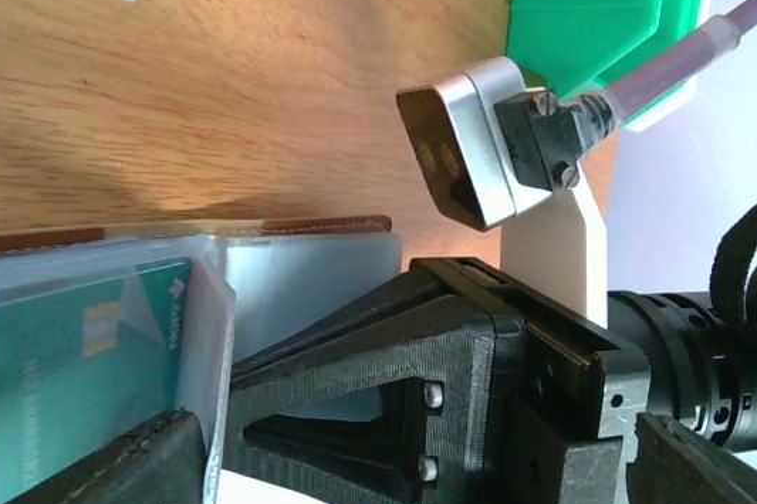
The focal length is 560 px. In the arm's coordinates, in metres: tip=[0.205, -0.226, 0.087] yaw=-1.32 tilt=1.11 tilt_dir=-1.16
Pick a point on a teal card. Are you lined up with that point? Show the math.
Teal card: pixel (61, 379)
Where the gripper would land if it went straight down: (191, 368)
Offset right in the picture ≈ -0.017 m
Offset up in the picture ≈ -0.001 m
Picture right, in the arm's axes = (cos(yaw), sin(yaw)) = (cos(-1.32), sin(-1.32)) = (0.248, -0.969)
Picture up, in the arm's axes = (-sin(yaw), cos(yaw)) = (0.969, 0.248)
Move = offset right * picture right + offset up * picture up = -0.017 * (0.248, -0.969) + (-0.001) * (0.969, 0.248) = (-0.005, 0.016) m
New position = tip + move = (0.205, -0.226) + (-0.005, 0.016) = (0.200, -0.210) m
Length of the move = sqrt((-0.005)^2 + 0.016^2) = 0.017 m
Lined up (within 0.02 m)? 0.017 < 0.02, so yes
